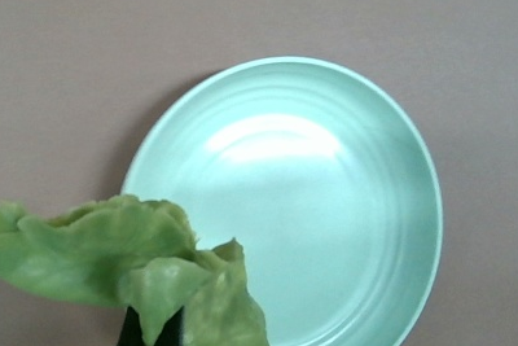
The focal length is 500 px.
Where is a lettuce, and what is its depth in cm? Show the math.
Location: (121, 252)
Edge pixels: (103, 306), (151, 201)
Apparent size = √((151 − 103)² + (306 − 201)²) = 115 px
Real size ≈ 3.4 cm
Distance = focal length × real size ÷ apparent size = 500 × 3.4 ÷ 115 = 14.8 cm
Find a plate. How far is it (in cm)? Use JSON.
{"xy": [288, 157], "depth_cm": 30.2}
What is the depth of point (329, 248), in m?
0.306
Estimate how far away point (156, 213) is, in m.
0.138
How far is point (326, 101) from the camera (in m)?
0.301
